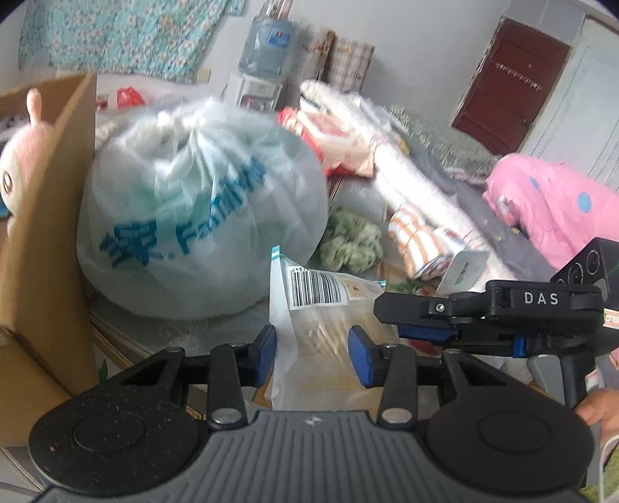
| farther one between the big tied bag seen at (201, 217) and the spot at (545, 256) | The spot at (545, 256). |
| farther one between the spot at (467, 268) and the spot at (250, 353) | The spot at (467, 268). |
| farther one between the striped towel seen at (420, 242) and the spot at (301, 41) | The spot at (301, 41). |
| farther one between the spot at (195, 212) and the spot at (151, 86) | The spot at (151, 86). |
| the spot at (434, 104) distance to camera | 231.7 centimetres. |
